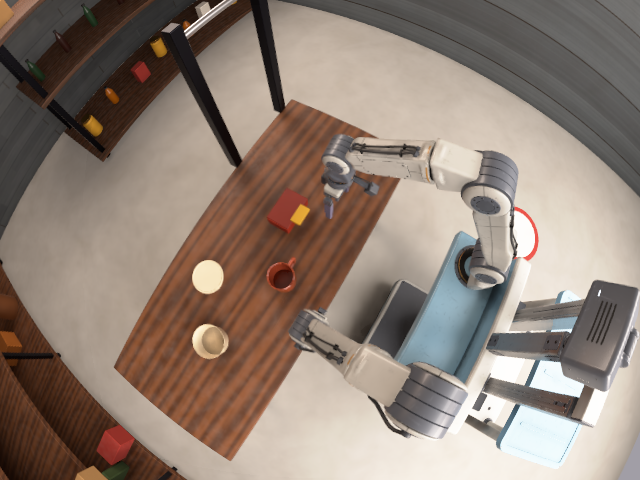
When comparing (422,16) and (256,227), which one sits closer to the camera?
(256,227)

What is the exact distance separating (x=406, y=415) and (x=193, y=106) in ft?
8.703

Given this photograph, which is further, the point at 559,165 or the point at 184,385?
the point at 559,165

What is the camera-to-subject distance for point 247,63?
7.838ft

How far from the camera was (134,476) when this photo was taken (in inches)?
54.37

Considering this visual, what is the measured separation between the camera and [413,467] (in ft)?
4.918

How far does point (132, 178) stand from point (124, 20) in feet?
4.179

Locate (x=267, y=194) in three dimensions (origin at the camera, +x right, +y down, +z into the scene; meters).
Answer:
(-0.201, -0.175, 1.144)

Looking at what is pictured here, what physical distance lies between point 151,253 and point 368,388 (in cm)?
199.9

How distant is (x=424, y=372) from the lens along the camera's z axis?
32.7cm

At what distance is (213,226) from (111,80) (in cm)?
269.5

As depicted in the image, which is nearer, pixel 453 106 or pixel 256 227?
pixel 256 227

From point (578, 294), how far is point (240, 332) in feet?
8.049

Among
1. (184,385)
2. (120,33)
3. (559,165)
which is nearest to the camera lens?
(184,385)

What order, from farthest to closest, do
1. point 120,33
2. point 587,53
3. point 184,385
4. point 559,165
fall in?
point 120,33 → point 559,165 → point 587,53 → point 184,385

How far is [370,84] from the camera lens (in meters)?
2.283

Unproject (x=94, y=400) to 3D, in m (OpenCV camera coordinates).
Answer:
(-1.630, 1.160, 1.547)

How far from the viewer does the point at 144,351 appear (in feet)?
3.217

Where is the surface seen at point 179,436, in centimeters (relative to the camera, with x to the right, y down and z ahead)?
(-93.3, 130.4, 156.9)

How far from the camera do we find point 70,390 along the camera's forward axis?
1.539m

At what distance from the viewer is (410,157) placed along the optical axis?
0.470m

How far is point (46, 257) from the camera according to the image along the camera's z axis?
6.297 ft

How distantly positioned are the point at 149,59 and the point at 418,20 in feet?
8.781
